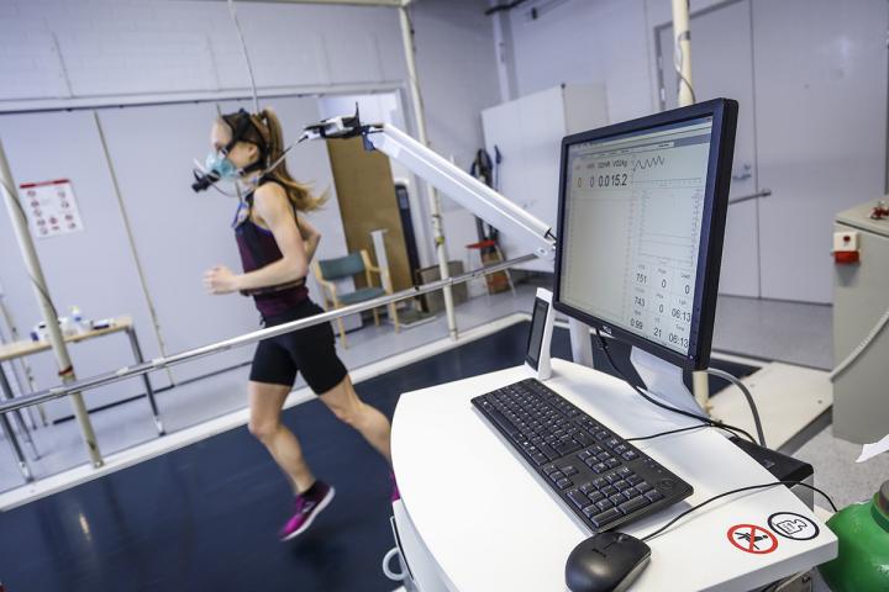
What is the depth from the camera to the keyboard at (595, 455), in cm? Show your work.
Edge pixels: (481, 395), (651, 515)
Actual size across the view: about 31.3 cm
Size in the image = sqrt((651 - 481)^2 + (515 - 395)^2) = 208 px
Focal length: about 510 px
Depth = focal length * actual size / size in the image = 510 * 31.3 / 208 = 76.7 cm
